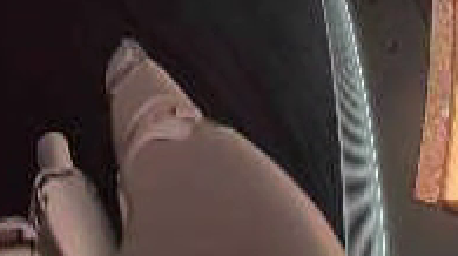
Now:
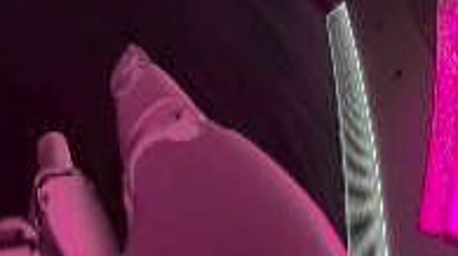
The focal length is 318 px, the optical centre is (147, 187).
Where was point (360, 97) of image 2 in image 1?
[356, 72]
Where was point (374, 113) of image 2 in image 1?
[369, 87]
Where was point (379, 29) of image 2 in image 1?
[374, 2]
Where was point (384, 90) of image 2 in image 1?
[379, 63]
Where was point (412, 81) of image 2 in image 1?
[407, 54]
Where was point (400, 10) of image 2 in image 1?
out of view
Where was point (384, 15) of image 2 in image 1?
out of view
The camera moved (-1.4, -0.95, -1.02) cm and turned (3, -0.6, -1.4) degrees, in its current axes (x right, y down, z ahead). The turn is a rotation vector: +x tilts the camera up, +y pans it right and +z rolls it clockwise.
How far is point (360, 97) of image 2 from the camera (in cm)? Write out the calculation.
Same point in image 1: (356, 72)
Lens distortion: too large to triangulate
Depth by eye ≈ 179.8 cm
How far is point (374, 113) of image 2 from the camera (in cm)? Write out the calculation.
Same point in image 1: (369, 87)
Lens distortion: too large to triangulate
Depth by eye ≈ 164.7 cm
